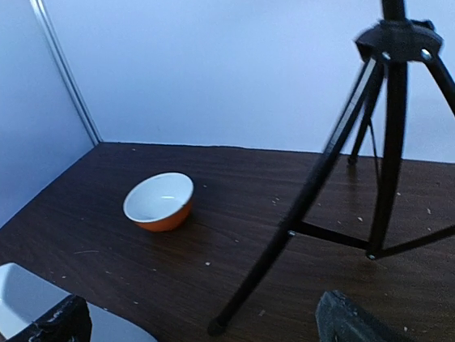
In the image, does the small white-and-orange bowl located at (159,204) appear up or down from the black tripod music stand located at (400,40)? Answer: Down.
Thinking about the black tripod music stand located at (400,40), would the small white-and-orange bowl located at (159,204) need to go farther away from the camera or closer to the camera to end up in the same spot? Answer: Closer.
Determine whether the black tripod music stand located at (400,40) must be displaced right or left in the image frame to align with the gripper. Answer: Left.
